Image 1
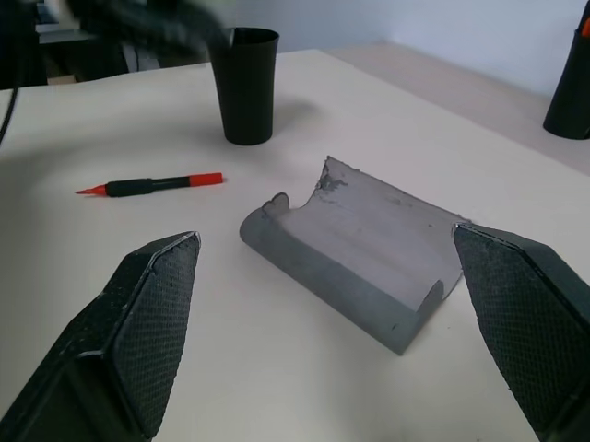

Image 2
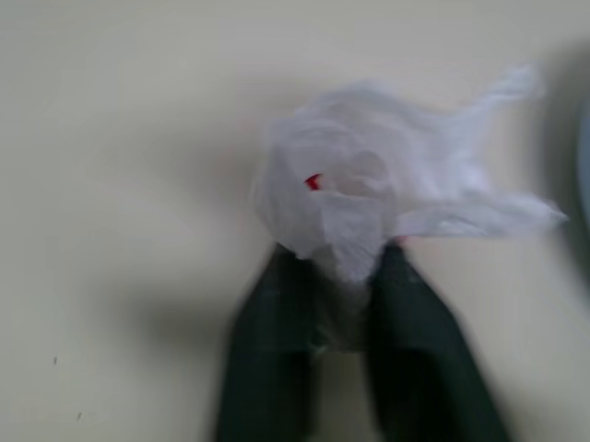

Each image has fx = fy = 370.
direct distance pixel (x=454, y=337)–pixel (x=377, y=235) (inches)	1
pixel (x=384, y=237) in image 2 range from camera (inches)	3
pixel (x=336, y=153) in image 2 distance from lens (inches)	3
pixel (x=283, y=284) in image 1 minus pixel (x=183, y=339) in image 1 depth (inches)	7
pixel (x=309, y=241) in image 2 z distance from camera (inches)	3
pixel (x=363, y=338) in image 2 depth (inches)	3
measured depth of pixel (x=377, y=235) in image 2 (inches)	3
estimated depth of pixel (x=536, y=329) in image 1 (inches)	3
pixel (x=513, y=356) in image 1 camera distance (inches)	3
